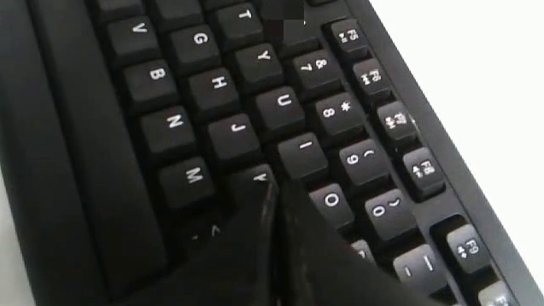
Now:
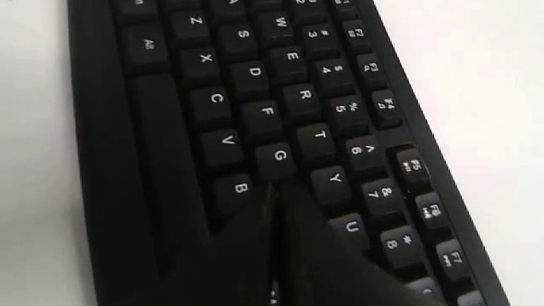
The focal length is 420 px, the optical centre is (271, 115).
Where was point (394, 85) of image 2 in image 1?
out of view
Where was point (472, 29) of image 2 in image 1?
out of view
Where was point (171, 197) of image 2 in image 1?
[80, 90]
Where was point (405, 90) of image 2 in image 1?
out of view
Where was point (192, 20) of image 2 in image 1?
out of view
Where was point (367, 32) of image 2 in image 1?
out of view
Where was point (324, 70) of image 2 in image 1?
out of view
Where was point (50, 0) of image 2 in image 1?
out of view
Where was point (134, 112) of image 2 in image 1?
[33, 10]
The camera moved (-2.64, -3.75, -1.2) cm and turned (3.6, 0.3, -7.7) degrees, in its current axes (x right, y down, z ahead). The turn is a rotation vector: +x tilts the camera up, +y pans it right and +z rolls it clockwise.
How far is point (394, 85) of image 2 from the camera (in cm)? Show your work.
Match in image 1: out of view, so can't triangulate
Depth ~ 19.5 cm
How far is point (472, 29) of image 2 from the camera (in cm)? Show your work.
Match in image 1: out of view, so can't triangulate
Depth ~ 24.8 cm
